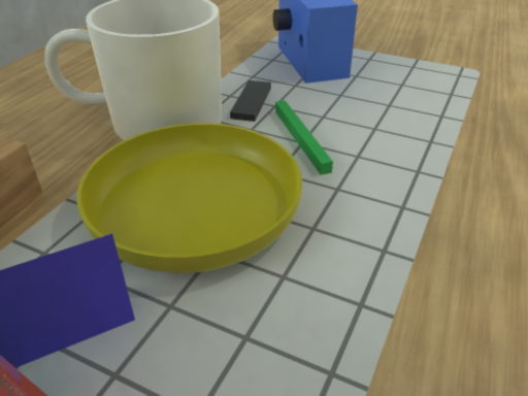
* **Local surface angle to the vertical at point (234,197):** 90°
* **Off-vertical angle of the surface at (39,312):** 0°
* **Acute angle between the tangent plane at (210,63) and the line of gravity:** 2°
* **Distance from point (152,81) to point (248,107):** 101mm
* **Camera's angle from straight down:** 52°
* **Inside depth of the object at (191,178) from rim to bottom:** 20mm
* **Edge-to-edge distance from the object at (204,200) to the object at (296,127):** 25mm
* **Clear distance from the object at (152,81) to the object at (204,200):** 7mm
